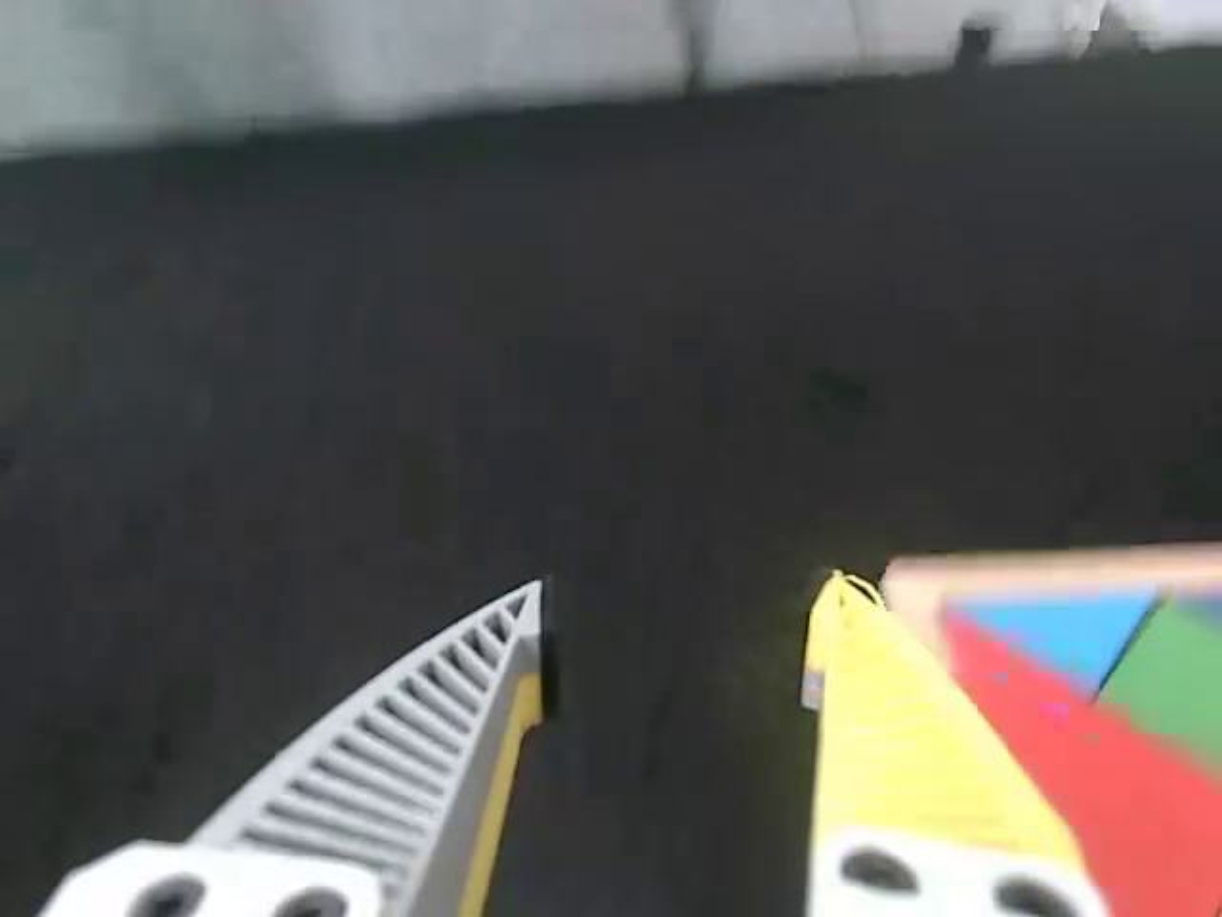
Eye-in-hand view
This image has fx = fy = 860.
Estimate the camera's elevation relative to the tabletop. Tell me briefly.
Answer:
The camera is at 7.2 inches.
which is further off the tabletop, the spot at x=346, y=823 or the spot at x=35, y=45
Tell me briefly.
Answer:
It's the spot at x=346, y=823.
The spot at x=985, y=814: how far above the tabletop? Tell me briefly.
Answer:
It's 3.8 inches up.
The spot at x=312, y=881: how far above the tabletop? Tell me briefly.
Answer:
It's 4.3 inches up.
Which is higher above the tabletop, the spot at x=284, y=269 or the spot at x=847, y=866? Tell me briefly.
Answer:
The spot at x=847, y=866 is higher.
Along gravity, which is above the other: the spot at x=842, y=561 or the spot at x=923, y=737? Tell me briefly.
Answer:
The spot at x=923, y=737 is higher.
